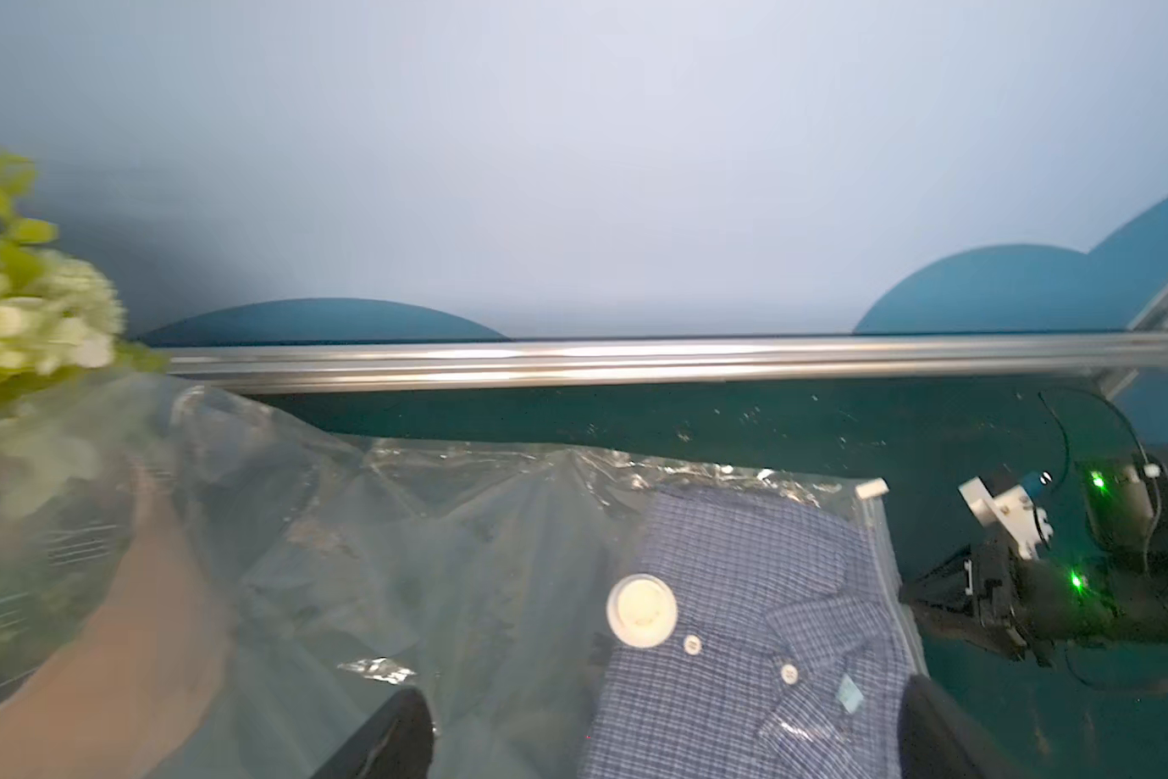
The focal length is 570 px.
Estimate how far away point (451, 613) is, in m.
0.447
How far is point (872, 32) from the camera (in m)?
0.407
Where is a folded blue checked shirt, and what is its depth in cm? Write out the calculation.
Location: (739, 654)
Endpoints: (611, 660), (912, 669)
Size in pixels = √((912 − 611)² + (669 − 660)²) = 301 px
Real size ≈ 23.4 cm
Distance = focal length × real size ÷ size in pixels = 570 × 23.4 ÷ 301 = 44.3 cm
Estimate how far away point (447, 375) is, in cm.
53.4
